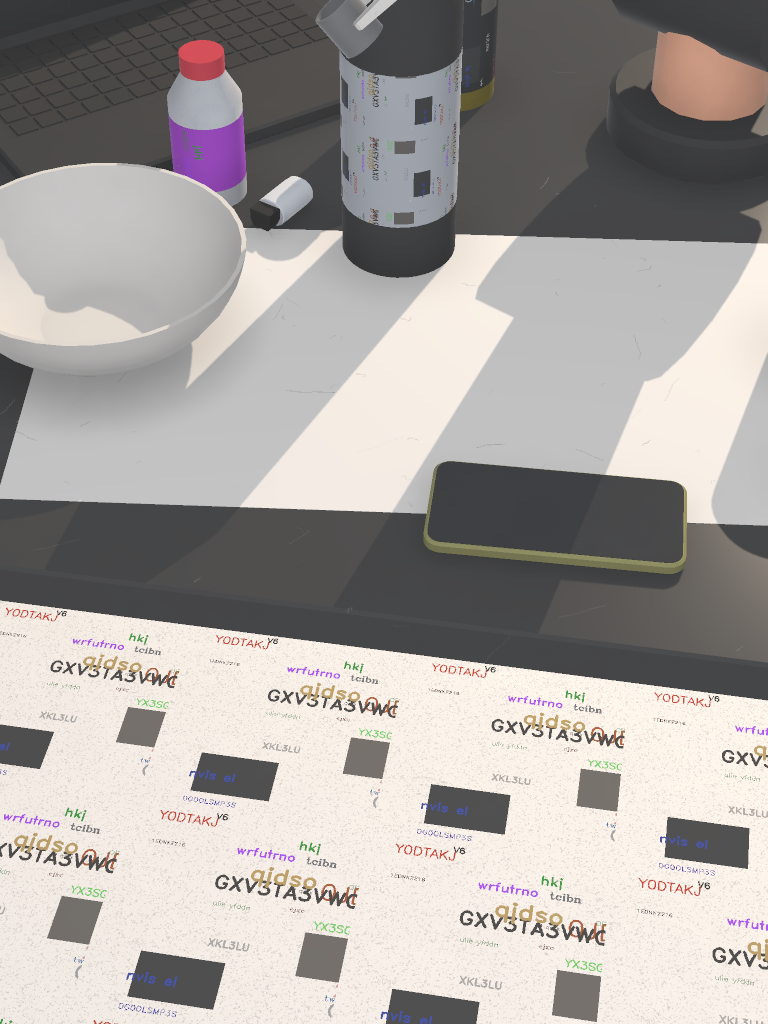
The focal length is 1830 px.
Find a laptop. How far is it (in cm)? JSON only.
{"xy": [128, 67], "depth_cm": 137.5}
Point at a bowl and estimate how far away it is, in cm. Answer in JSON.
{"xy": [112, 266], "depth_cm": 120.5}
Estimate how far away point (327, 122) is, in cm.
134.6
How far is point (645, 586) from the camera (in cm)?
100.8
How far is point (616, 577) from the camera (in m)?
1.01
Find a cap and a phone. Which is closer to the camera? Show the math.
Cap: pixel (344, 28), depth ≈ 91.9 cm
Phone: pixel (557, 517), depth ≈ 103.5 cm
Depths: 91.9 < 103.5
Closer to the camera: cap
